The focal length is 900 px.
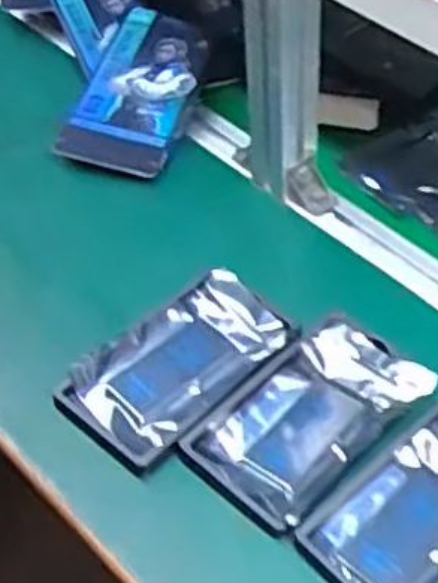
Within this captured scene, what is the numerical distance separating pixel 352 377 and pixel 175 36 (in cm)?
37.7

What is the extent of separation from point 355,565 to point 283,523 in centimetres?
4.9

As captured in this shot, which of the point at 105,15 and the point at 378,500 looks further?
the point at 105,15

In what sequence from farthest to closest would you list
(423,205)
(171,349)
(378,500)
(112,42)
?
1. (112,42)
2. (423,205)
3. (171,349)
4. (378,500)

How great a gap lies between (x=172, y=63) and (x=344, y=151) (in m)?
0.177

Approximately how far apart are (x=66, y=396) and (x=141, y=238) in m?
0.178

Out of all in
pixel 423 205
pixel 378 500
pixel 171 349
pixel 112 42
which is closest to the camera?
pixel 378 500

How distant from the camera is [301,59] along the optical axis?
667mm

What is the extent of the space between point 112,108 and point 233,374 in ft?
0.995

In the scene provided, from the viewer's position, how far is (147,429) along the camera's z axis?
1.971ft

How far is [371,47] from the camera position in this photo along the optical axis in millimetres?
817

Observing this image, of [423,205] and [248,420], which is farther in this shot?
[423,205]

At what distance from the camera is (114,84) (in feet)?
2.684

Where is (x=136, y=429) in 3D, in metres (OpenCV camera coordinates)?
(-0.054, 0.091, 0.603)

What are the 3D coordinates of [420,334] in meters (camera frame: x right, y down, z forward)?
(0.147, 0.031, 0.646)

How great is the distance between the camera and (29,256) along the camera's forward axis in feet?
2.491

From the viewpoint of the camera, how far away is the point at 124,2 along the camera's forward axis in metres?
0.879

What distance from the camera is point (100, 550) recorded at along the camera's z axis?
54.9 cm

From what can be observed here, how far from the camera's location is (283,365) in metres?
0.628

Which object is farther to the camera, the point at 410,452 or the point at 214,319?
the point at 214,319

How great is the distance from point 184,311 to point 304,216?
14.4 cm

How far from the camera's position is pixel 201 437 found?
0.591 meters

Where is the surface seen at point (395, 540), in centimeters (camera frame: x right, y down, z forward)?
(10.7, 15.2, 54.1)
